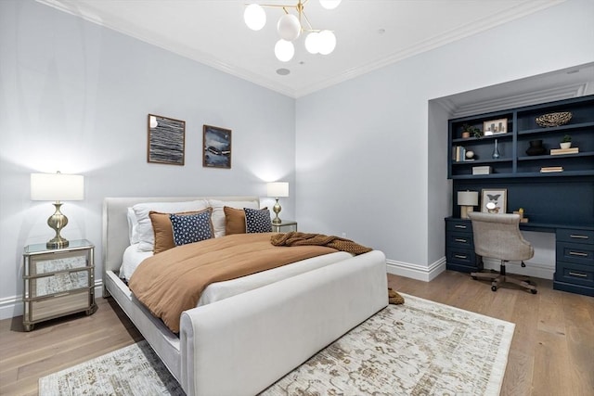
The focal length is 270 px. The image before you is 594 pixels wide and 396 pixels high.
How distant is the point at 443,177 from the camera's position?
12.9 ft

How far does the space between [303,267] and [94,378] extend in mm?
1447

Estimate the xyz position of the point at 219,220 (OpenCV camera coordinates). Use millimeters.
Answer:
(-951, 273, 3311)

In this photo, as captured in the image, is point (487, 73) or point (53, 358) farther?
point (487, 73)

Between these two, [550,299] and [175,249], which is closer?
[175,249]

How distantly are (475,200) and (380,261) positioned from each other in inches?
91.5

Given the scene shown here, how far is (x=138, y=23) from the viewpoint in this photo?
3.00m

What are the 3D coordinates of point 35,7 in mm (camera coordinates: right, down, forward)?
(-2409, -1754, 2486)

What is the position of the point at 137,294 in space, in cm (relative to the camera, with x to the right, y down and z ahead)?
(-115, 70, 196)

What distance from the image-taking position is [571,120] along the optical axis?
3314 millimetres

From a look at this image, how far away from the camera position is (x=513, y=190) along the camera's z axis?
3740 millimetres

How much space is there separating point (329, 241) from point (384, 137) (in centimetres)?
203

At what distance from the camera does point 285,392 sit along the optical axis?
153cm

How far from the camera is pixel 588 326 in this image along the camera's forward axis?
2.26m

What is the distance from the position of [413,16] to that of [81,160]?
3.78m

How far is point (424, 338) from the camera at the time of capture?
208cm

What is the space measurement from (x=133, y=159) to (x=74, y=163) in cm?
54

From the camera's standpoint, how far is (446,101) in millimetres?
3643

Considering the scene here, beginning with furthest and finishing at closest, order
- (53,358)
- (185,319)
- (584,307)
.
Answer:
(584,307)
(53,358)
(185,319)

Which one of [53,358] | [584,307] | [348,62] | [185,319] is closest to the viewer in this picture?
[185,319]

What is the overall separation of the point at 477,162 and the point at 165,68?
4385 millimetres

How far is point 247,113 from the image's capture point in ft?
14.1

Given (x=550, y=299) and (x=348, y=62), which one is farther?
(x=348, y=62)
